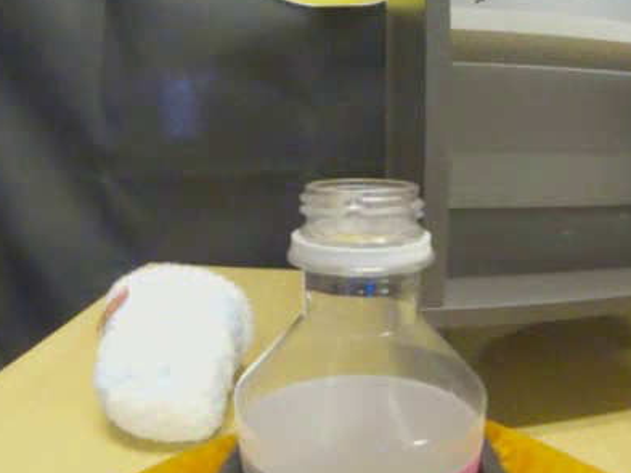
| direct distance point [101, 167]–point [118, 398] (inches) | 20.6 |
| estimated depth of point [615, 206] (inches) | 22.0 |
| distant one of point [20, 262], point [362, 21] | point [20, 262] |
